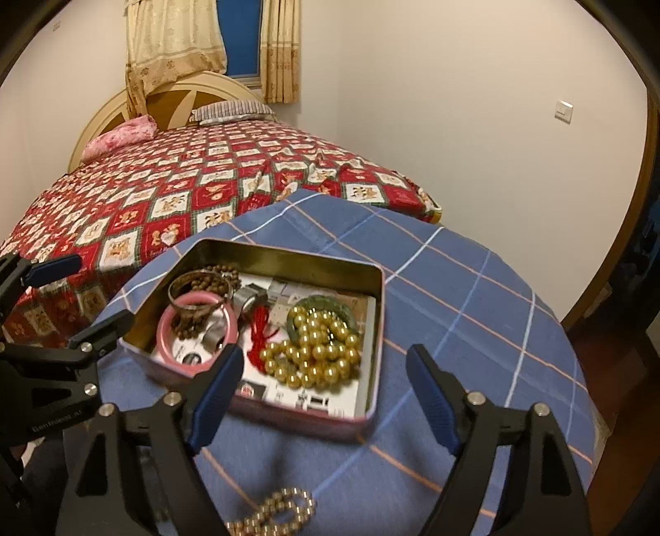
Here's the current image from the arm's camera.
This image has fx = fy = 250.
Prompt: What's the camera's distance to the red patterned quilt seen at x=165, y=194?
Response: 43.2 cm.

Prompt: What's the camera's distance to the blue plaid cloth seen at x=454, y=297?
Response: 27.2 cm.

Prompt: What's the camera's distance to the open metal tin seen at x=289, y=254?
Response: 24.7 cm.

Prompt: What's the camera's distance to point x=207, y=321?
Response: 22.8 cm.

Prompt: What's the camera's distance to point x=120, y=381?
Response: 15.8 cm.

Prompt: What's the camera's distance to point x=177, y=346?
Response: 20.2 cm.

